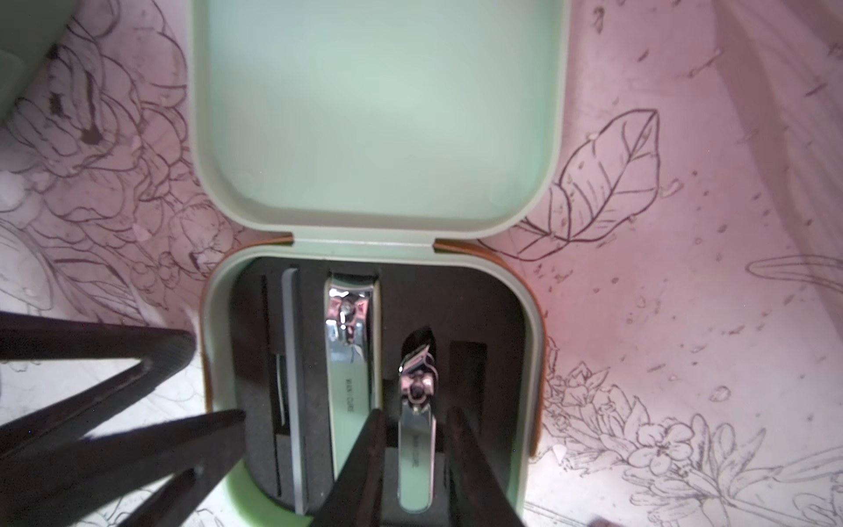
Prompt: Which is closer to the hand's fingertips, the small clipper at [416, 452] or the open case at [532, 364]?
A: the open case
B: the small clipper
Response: B: the small clipper

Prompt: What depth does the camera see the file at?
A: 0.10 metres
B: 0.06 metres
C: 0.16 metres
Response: A: 0.10 metres

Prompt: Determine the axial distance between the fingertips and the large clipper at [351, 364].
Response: 0.01 metres

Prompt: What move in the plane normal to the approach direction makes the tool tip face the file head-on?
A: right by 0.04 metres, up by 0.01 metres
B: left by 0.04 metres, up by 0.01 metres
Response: B: left by 0.04 metres, up by 0.01 metres

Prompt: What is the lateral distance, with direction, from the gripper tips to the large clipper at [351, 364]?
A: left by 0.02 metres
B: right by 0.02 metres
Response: A: left by 0.02 metres

